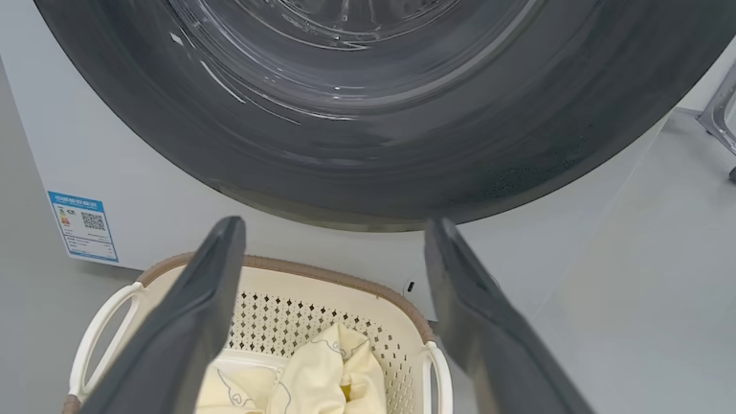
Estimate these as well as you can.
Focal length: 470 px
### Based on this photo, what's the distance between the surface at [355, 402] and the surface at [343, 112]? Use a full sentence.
The vector from the surface at [355, 402] to the surface at [343, 112] has a length of 260mm.

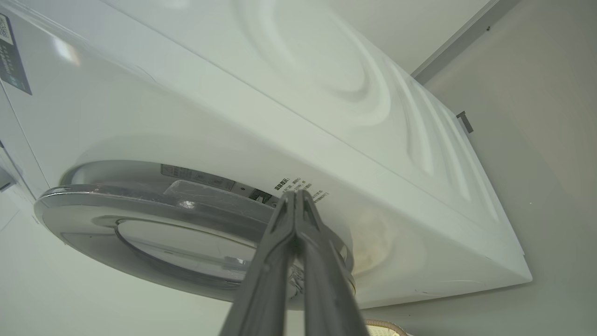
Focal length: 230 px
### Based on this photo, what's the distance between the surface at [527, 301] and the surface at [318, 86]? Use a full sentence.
The vector from the surface at [527, 301] to the surface at [318, 86] has a length of 486mm.

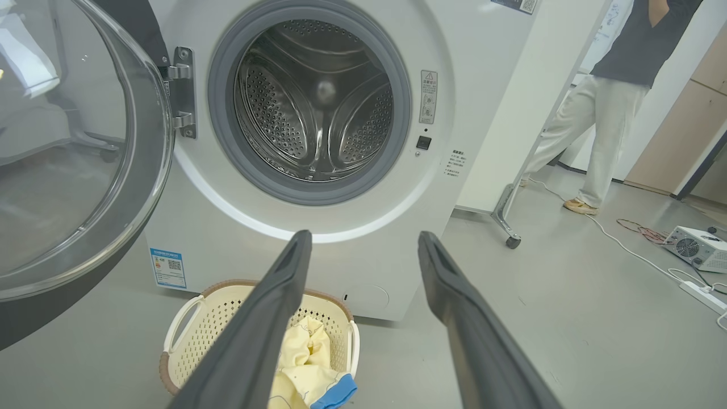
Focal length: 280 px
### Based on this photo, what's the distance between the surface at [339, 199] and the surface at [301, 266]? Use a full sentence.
The vector from the surface at [339, 199] to the surface at [301, 266] has a length of 440mm.

